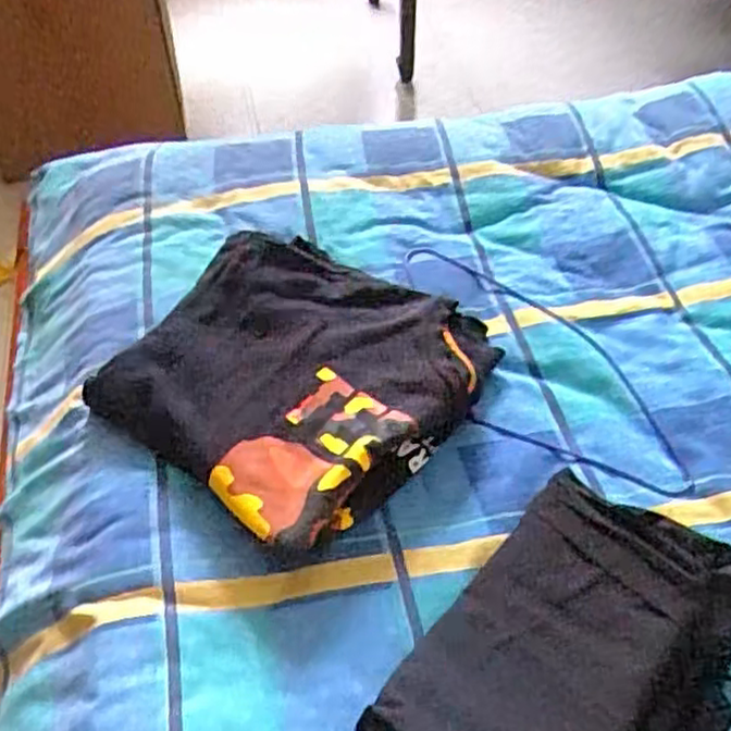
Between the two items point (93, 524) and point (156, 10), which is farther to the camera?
point (156, 10)

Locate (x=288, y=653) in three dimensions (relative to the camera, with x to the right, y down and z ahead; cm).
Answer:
(-5.9, 22.0, 59.4)

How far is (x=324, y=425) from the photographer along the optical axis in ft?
2.216

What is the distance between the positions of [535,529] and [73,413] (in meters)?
0.443

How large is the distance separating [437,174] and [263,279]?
333 mm

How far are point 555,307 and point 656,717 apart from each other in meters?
0.445

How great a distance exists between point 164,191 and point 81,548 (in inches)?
18.13

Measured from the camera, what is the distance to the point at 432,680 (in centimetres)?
55.3

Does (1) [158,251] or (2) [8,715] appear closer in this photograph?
(2) [8,715]

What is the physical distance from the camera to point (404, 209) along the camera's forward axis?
0.943 metres

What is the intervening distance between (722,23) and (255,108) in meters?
1.577

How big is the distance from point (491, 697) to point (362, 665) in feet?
0.332

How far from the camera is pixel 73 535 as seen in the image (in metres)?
0.669

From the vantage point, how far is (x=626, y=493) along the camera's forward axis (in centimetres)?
69.9

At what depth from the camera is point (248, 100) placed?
2051 millimetres

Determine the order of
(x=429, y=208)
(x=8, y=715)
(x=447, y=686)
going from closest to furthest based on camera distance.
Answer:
(x=447, y=686) < (x=8, y=715) < (x=429, y=208)

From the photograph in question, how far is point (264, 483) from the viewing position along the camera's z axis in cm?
63.3

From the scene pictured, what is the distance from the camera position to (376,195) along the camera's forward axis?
942mm

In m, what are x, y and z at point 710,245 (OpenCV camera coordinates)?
(0.419, -0.146, 0.944)

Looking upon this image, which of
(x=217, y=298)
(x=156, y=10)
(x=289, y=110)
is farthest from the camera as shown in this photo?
(x=289, y=110)

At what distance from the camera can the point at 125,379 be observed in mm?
714

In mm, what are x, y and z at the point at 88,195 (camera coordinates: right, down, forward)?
(-356, -219, 999)

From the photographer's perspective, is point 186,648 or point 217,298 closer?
point 186,648
